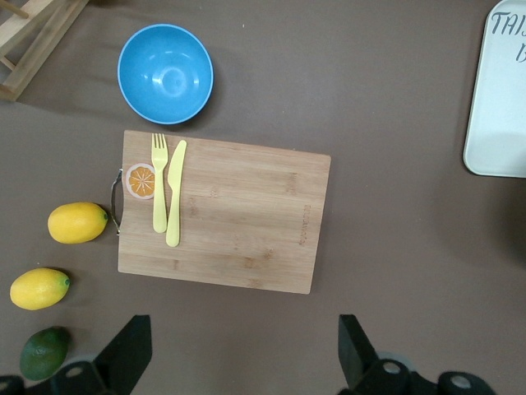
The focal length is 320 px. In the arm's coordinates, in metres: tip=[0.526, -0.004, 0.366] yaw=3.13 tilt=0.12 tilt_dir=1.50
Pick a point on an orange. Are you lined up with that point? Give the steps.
Orange: at (140, 180)
Where the gripper would land: (260, 194)
Offset right in the image ≈ -0.191 m
Offset up in the image ≈ 0.028 m
Image right, in the arm's axes = (cos(yaw), sin(yaw)) = (cos(3.13), sin(3.13)) = (-1.000, 0.012)
Image up, in the arm's axes = (-sin(yaw), cos(yaw)) = (-0.012, -1.000)
Move = offset right × image right + offset up × image up = -0.191 × (-1.000, 0.012) + 0.028 × (-0.012, -1.000) = (0.191, -0.030) m
New position = tip + move = (0.526, -0.004) + (0.191, -0.030) = (0.717, -0.034) m
Length of the move = √(0.191² + (-0.030)²) = 0.193 m
Lined up (within 0.02 m)? 0.193 ≥ 0.02, so no
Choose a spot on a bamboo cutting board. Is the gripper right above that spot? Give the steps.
Bamboo cutting board: at (252, 199)
Where the gripper would land: (260, 194)
Offset right in the image ≈ -0.013 m
Offset up in the image ≈ -0.007 m
Image right, in the arm's axes = (cos(yaw), sin(yaw)) = (cos(3.13), sin(3.13)) = (-1.000, 0.012)
Image up, in the arm's axes = (-sin(yaw), cos(yaw)) = (-0.012, -1.000)
Move = offset right × image right + offset up × image up = -0.013 × (-1.000, 0.012) + (-0.007) × (-0.012, -1.000) = (0.013, 0.007) m
New position = tip + move = (0.526, -0.004) + (0.013, 0.007) = (0.539, 0.003) m
Length of the move = √(0.013² + 0.007²) = 0.015 m
Lined up (within 0.02 m)? 0.015 < 0.02, so yes
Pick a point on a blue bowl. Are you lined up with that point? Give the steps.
Blue bowl: at (165, 72)
Where the gripper would land: (260, 194)
Offset right in the image ≈ -0.140 m
Offset up in the image ≈ 0.192 m
Image right, in the arm's axes = (cos(yaw), sin(yaw)) = (cos(3.13), sin(3.13)) = (-1.000, 0.012)
Image up, in the arm's axes = (-sin(yaw), cos(yaw)) = (-0.012, -1.000)
Move = offset right × image right + offset up × image up = -0.140 × (-1.000, 0.012) + 0.192 × (-0.012, -1.000) = (0.138, -0.194) m
New position = tip + move = (0.526, -0.004) + (0.138, -0.194) = (0.664, -0.198) m
Length of the move = √(0.138² + (-0.194)²) = 0.238 m
Lined up (within 0.02 m)? 0.238 ≥ 0.02, so no
